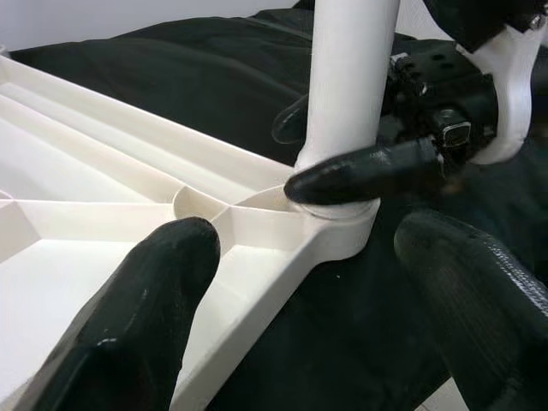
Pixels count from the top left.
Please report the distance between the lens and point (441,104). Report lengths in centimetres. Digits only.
16

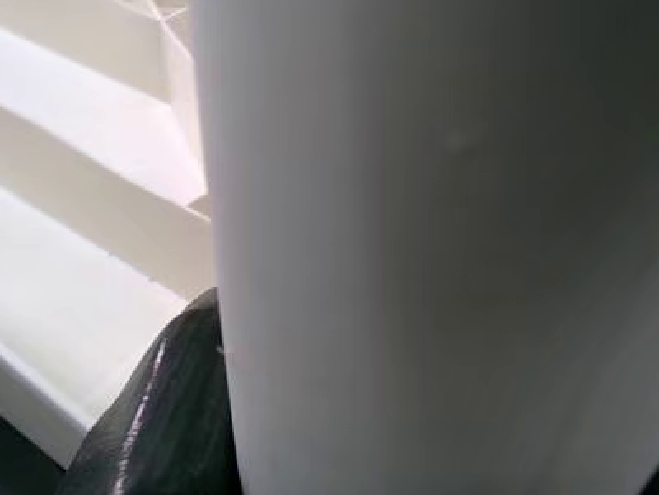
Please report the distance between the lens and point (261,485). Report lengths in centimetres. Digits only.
6

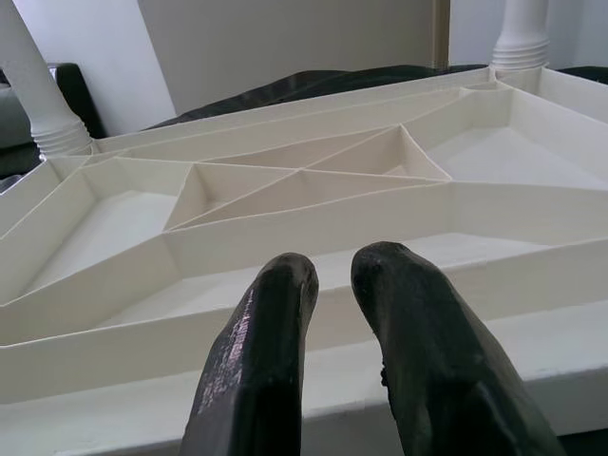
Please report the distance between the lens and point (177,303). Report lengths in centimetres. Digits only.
19

